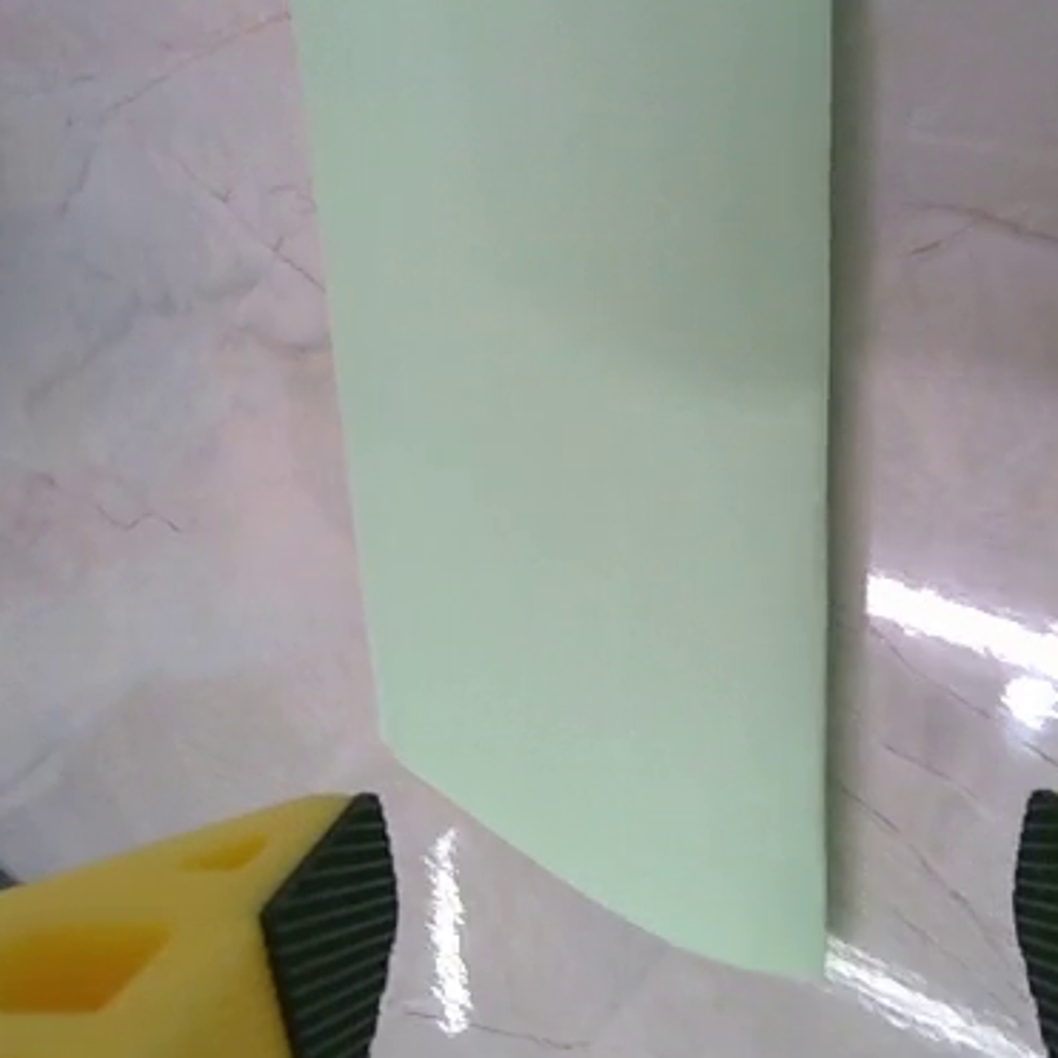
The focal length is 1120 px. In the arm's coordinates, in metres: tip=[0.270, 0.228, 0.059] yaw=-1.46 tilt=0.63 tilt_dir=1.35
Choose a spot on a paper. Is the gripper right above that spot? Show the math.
Paper: pixel (571, 309)
Spot straight below the gripper: (935, 632)
Error right in the picture ≈ -0.054 m
Error up in the picture ≈ 0.034 m
Picture right, in the arm's axes = (cos(yaw), sin(yaw)) = (cos(-1.46), sin(-1.46)) = (0.111, -0.994)
Picture up, in the arm's axes = (-sin(yaw), cos(yaw)) = (0.994, 0.111)
Move = error right * picture right + error up * picture up = -0.054 * (0.111, -0.994) + 0.034 * (0.994, 0.111) = (0.028, 0.057) m
Target = tip + move = (0.270, 0.228) + (0.028, 0.057) = (0.298, 0.285) m
Length of the move = sqrt(0.028^2 + 0.057^2) = 0.064 m
Lined up (within 0.02 m)? 0.064 >= 0.02, so no
